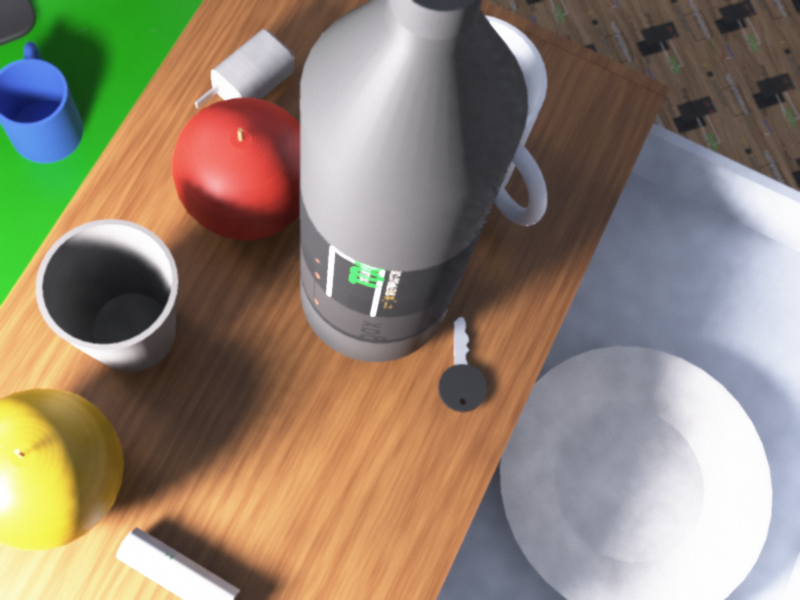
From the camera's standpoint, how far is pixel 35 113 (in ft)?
3.561

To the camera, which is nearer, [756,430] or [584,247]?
[584,247]

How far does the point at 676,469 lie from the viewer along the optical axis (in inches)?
26.83

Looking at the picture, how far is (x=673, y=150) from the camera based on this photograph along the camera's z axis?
27.74 inches

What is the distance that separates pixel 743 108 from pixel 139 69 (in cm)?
153.0

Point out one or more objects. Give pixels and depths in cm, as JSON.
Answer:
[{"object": "cup", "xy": [111, 293], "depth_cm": 59.7}, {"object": "plate", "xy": [636, 480], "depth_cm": 67.7}]

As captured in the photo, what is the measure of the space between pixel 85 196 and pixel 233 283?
0.340 feet

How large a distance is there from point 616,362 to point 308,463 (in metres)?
0.223

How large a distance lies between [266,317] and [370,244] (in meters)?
0.189

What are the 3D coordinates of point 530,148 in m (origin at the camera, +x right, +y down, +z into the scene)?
(0.082, -0.095, 0.662)

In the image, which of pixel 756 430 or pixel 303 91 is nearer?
pixel 303 91

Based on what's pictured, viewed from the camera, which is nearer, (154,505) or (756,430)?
(154,505)

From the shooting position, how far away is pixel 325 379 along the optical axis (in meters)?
0.603

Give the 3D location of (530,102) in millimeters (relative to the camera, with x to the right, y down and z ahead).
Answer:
(74, -112, 595)

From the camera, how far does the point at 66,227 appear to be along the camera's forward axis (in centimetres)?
61.8

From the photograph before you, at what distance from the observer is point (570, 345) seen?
0.706 m

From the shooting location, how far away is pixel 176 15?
44.91 inches

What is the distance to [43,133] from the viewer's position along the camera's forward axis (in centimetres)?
101.8
